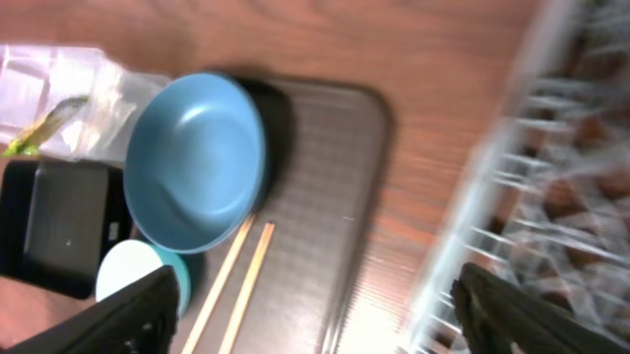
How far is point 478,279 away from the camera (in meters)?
0.084

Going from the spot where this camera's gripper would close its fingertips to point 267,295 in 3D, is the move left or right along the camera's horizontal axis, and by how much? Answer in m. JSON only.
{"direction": "left", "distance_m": 0.049}

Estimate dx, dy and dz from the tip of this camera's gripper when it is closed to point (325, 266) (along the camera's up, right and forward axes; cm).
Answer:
(-5.8, 1.4, 23.0)

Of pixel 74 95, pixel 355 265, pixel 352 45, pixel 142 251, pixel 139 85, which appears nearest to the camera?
pixel 355 265

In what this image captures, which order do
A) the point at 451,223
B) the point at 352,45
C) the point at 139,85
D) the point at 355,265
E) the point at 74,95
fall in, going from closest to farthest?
the point at 451,223 < the point at 355,265 < the point at 352,45 < the point at 139,85 < the point at 74,95

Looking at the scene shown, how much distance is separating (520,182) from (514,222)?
0.033 metres

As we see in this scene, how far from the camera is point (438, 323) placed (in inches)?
10.57

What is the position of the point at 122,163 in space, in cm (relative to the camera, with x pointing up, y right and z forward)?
(1.7, -26.6, 44.6)

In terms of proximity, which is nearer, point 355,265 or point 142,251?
point 355,265

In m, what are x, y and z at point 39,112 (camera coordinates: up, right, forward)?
(0.110, -0.474, 0.551)

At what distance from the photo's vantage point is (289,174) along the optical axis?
35.3 cm

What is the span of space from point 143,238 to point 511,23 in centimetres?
48.6

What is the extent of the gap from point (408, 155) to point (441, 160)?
3.0 cm

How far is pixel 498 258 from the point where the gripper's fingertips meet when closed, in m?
0.222

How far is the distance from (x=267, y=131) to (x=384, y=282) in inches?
8.14

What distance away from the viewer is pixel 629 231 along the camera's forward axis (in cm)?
22.6

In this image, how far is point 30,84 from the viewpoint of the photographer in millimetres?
533

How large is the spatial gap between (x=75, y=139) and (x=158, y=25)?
21.0 cm

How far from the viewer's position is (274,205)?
1.171 ft

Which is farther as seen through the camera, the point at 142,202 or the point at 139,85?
the point at 139,85

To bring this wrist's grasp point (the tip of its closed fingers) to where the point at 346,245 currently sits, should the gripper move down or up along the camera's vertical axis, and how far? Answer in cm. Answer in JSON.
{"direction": "down", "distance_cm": 3.5}

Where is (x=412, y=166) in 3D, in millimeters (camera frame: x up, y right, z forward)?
(8, 95, 302)

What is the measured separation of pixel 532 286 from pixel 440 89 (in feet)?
0.598

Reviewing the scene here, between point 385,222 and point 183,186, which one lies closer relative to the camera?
point 385,222

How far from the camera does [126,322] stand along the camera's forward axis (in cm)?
7.0

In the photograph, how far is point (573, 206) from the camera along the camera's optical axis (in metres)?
0.241

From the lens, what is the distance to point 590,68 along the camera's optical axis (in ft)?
0.805
